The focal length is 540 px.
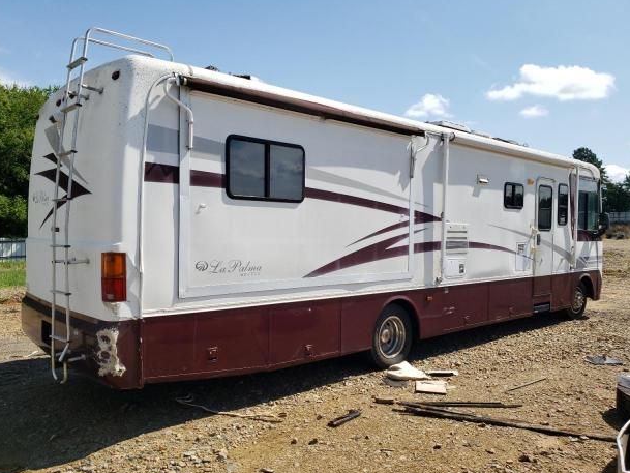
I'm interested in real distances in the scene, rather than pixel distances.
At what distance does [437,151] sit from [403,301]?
1.95 m

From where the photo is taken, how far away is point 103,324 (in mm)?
4136

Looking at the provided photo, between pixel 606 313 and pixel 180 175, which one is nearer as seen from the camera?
pixel 180 175

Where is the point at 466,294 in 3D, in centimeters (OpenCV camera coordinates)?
(204, 78, 730)

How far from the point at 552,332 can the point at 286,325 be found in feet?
18.6

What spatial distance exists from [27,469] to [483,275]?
19.4ft

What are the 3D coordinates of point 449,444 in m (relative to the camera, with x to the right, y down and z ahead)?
(1.07, 1.65, 4.29)

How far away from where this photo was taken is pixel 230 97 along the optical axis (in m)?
4.74

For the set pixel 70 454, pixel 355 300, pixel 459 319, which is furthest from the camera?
pixel 459 319

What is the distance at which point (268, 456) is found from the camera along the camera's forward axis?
4.06 m

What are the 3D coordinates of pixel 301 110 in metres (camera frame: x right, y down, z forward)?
(-0.13, -1.24, 5.29)

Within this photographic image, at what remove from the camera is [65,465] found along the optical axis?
3.92 metres

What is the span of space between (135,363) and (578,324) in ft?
27.0

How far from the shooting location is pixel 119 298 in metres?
4.10

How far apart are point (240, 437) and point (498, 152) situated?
545cm

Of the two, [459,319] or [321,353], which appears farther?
[459,319]

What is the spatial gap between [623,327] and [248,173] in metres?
7.64

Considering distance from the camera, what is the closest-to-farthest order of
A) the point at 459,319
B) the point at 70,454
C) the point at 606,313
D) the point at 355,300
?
the point at 70,454, the point at 355,300, the point at 459,319, the point at 606,313

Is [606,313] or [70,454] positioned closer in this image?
[70,454]

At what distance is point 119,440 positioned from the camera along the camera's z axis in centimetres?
435

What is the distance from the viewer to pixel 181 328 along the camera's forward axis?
4.42 metres

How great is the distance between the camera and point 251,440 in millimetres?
4383

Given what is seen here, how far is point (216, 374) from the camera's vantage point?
4.64 meters
